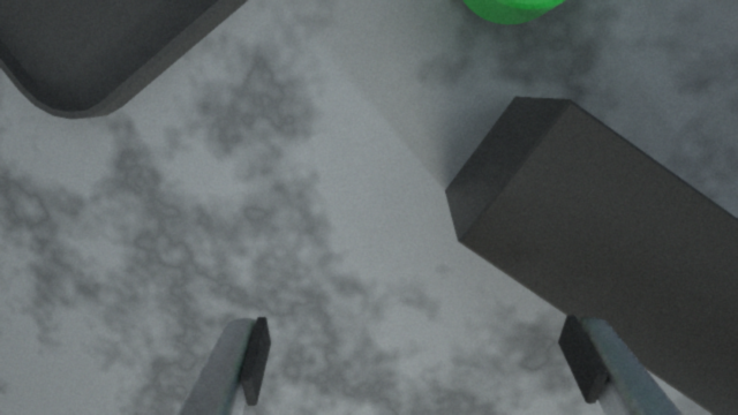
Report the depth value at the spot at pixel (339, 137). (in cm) It's 17.7 centimeters away.
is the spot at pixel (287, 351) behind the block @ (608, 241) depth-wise Yes.
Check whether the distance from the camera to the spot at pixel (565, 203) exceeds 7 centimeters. Yes.
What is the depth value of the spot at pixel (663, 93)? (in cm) I'd say 16.0 centimeters.
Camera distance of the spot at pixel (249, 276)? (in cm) Around 19.8 centimeters.
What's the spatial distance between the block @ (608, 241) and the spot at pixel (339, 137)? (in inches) Estimated: 4.1 inches.
